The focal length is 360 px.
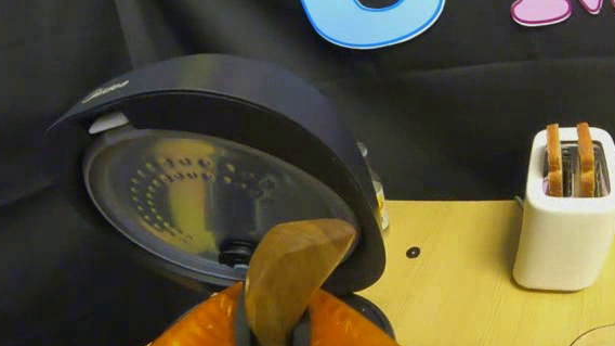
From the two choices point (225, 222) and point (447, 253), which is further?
point (447, 253)

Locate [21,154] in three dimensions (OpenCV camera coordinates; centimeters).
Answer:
(-64.6, -2.2, 58.8)

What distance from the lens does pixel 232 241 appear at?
25.1cm

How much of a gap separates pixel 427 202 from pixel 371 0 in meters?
0.45

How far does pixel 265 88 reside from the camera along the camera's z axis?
0.14m

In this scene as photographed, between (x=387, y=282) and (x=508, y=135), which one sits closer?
(x=387, y=282)

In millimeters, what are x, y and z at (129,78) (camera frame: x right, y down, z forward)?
(-83, -49, 141)

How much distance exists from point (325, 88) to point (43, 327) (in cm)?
99.6

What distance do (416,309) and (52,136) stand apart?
1.491ft

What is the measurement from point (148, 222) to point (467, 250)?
1.522 feet

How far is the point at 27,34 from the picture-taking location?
55.5 centimetres

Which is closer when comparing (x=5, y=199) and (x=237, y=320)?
(x=237, y=320)

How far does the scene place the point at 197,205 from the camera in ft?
0.72

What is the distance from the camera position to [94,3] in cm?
67.0

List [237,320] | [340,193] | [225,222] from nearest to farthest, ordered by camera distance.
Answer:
[237,320], [340,193], [225,222]

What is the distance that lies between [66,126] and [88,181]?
57mm

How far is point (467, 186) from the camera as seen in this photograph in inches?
27.12

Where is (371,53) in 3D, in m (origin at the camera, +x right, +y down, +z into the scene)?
(0.130, -0.257, 0.627)

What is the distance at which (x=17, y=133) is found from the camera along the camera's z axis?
575 mm

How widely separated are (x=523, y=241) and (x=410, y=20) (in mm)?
457

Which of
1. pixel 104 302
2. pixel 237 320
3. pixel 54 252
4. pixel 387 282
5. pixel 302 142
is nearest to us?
pixel 237 320

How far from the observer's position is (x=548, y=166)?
0.35 metres

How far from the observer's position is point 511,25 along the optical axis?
1.558 feet
